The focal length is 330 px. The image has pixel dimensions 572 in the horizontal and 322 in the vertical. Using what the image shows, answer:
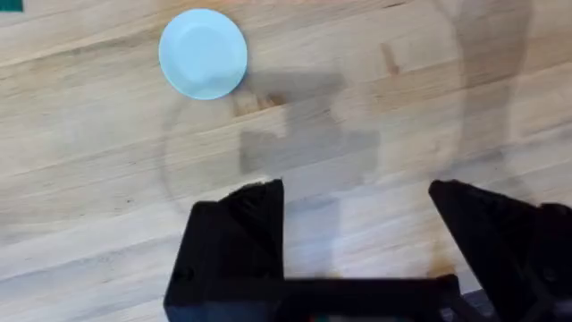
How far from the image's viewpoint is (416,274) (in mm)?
507

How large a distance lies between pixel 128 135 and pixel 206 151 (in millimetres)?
108

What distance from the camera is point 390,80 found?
457mm

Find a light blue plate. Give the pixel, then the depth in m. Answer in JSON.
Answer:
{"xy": [203, 52], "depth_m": 0.431}

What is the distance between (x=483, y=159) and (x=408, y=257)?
0.602 ft

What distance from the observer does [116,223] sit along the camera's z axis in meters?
0.463

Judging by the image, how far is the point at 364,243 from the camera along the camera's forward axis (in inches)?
19.36

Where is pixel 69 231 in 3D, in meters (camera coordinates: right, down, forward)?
(-0.303, 0.094, 0.460)

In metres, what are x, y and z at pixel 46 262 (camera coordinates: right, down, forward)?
(-0.339, 0.140, 0.465)

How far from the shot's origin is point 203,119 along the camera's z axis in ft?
1.473

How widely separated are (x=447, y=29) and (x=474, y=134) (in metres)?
0.154

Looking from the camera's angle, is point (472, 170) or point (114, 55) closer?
point (114, 55)

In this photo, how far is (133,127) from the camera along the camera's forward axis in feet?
1.459

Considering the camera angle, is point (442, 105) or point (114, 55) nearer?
point (114, 55)

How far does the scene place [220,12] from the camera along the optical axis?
0.421m

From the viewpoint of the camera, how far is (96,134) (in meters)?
0.443

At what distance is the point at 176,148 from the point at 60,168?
0.160m
